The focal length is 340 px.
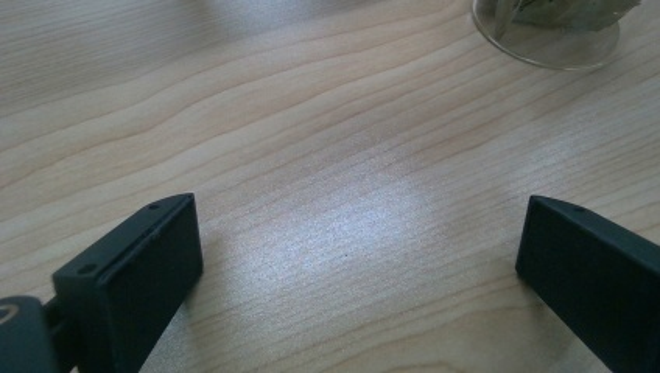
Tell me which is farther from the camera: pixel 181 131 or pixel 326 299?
pixel 181 131

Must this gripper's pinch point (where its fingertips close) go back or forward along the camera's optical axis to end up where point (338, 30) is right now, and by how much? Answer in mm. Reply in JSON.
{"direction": "forward", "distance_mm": 30}

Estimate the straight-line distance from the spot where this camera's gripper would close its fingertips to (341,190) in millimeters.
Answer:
9

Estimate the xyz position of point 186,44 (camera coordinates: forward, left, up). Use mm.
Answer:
(140, 60, 60)

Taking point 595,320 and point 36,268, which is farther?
point 36,268

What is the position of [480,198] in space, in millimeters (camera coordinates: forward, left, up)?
(109, -49, -4)

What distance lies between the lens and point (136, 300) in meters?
0.063

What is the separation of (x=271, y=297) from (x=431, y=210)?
0.056m

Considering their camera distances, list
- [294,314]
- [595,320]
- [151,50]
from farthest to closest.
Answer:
[151,50] > [294,314] > [595,320]

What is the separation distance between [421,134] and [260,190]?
59 mm

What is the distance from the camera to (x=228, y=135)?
12.0 cm

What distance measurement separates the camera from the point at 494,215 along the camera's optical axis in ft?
0.350

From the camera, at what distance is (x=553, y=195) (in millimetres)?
110

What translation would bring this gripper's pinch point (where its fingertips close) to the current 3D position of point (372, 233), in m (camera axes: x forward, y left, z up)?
(-0.009, -0.004, -0.007)

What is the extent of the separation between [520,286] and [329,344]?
0.057 m

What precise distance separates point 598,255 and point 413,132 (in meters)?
0.069

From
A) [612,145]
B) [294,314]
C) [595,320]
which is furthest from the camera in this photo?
[612,145]

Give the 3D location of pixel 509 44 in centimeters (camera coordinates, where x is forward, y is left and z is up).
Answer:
(13.9, -7.4, 5.9)

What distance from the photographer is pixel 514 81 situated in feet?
0.431

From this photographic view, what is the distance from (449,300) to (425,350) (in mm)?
15

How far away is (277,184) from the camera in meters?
0.111

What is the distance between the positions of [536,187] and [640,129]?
0.163 feet

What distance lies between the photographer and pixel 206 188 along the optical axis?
4.35 inches

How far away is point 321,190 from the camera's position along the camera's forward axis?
0.110 metres

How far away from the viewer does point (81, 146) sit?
118mm

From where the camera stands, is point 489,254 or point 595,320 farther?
point 489,254

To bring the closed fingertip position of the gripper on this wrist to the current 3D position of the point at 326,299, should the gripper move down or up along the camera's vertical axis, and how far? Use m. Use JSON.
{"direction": "down", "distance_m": 0.024}
